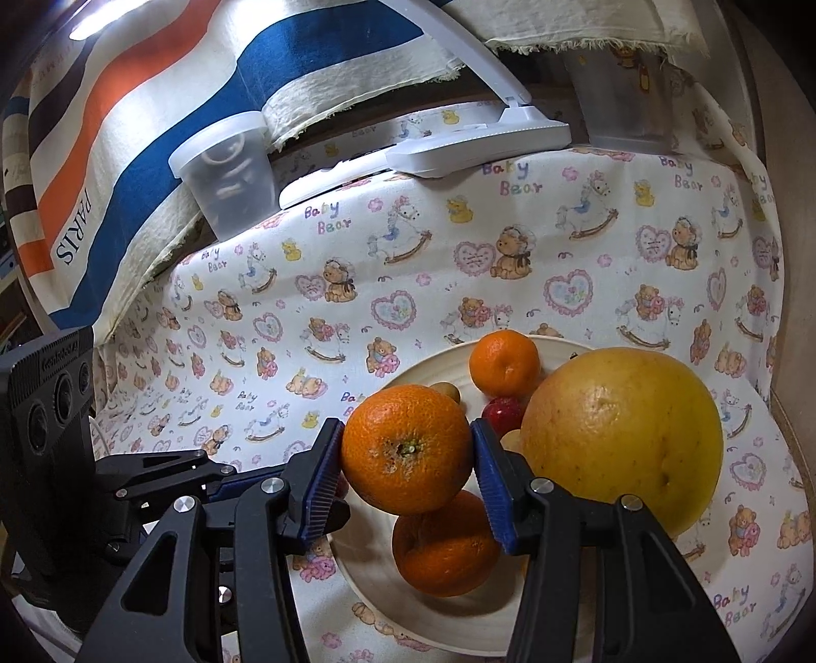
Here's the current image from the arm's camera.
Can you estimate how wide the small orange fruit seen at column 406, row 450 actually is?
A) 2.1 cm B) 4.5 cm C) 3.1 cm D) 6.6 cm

B

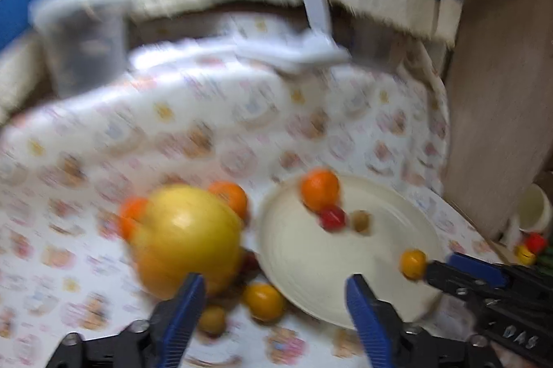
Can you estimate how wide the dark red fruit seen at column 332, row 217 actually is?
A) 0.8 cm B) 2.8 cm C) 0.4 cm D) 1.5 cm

B

